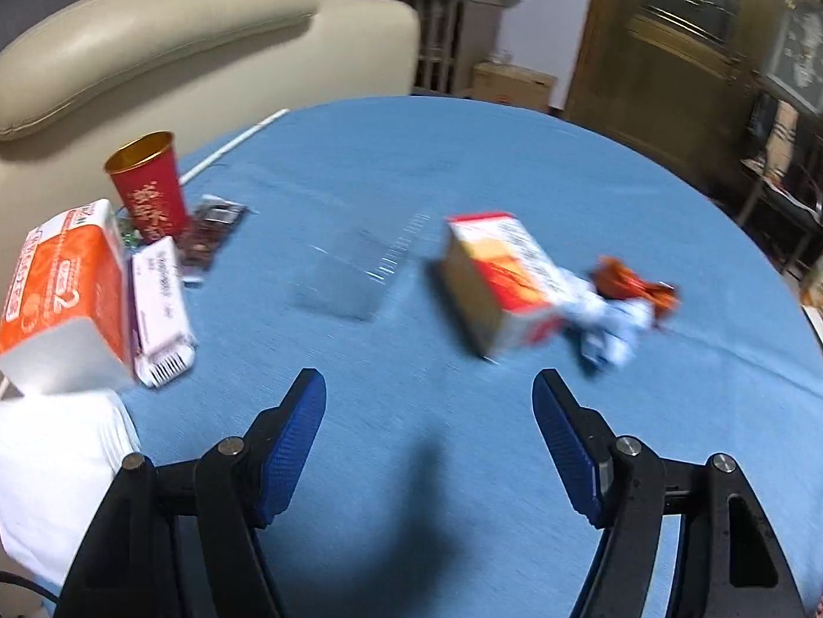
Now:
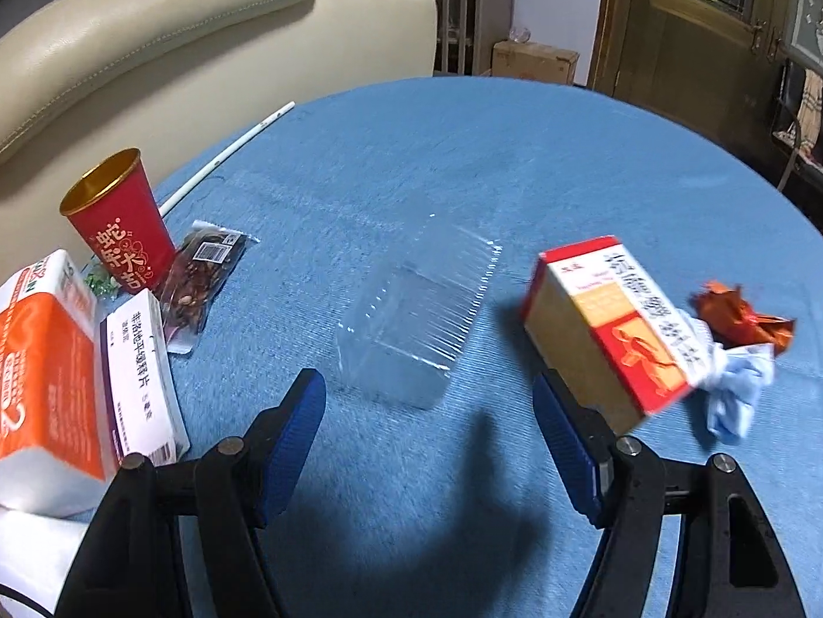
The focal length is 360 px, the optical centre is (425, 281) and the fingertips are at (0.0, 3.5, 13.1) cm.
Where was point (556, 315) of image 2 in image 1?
[457, 258]
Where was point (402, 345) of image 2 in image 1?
[352, 279]
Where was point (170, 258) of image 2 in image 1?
[186, 219]
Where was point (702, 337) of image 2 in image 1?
[577, 285]
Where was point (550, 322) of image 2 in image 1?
[454, 265]
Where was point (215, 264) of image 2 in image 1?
[224, 223]
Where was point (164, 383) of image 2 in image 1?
[182, 297]
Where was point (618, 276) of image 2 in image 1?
[504, 235]
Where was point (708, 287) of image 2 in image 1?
[600, 260]
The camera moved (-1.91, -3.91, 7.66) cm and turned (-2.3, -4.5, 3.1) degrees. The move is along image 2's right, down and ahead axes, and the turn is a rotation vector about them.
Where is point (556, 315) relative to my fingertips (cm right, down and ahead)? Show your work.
Same point in image 1: (457, 258)
Lens distortion: small
Without the rotation = (457, 258) rotated by (2.3, 4.5, -3.1) degrees = (484, 241)
Disparity in y = 241 − 315 = -74 px
Pixels from centre = 241 − 281 = -40 px
Depth = (focal length × move down − pixels from centre × move ahead) / disparity = (360 × (-3.91) − (-40) × 7.66) / (-74) = (-1407.6 − (-306.4)) / (-74) = -1101.2 / (-74) = 14.9 cm
Right of the camera ≈ 5.7 cm
Down from the camera ≈ 1.5 cm
Offset = (right, down, depth) − fingertips = (5.7, 1.5, 14.9) − (0.0, 3.5, 13.1) = (5.7, -2.0, 1.8) cm
Between the fingers? no
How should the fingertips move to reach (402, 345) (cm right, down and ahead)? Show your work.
Same point in image 1: (352, 279)
Lens distortion: small
Without the rotation = (352, 279) rotated by (2.3, 4.5, -3.1) degrees = (381, 268)
Disparity in y = 268 − 345 = -77 px
Pixels from centre = 268 − 281 = -13 px
Depth = (focal length × move down − pixels from centre × move ahead) / disparity = (360 × (-3.91) − (-13) × 7.66) / (-77) = (-1407.6 − (-99.58)) / (-77) = -1308.02 / (-77) = 17.0 cm
Right of the camera = (x − centre x) × depth / focal length = (402 − 425) × 17.0 / 360 = -1.1 cm
Down from the camera = (y − centre y) × depth / focal length = (345 − 281) × 17.0 / 360 = 3.0 cm
Offset = (right, down, depth) − fingertips = (-1.1, 3.0, 17.0) − (0.0, 3.5, 13.1) = (-1.1, -0.5, 3.9) cm
Between the fingers? no
